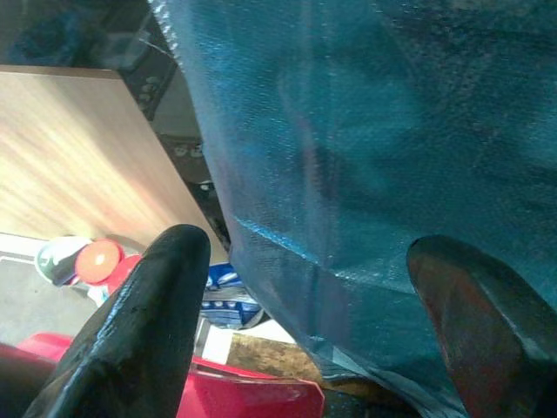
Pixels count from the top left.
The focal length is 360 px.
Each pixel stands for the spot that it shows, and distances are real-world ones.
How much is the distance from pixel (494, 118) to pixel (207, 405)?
274 mm
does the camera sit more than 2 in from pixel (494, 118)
Yep
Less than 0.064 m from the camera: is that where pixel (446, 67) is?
Nope
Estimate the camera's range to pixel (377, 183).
156 mm
